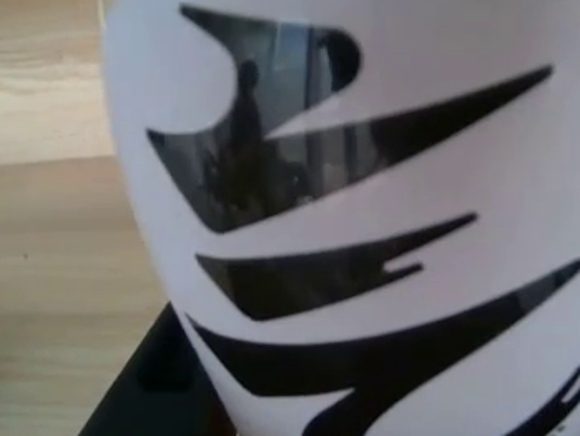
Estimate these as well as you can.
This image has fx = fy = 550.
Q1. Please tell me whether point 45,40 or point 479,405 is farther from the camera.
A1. Point 45,40

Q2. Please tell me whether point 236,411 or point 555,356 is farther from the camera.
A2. Point 236,411

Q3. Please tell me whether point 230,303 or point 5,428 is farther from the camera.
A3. Point 5,428

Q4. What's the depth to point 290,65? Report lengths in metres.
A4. Around 0.048 m

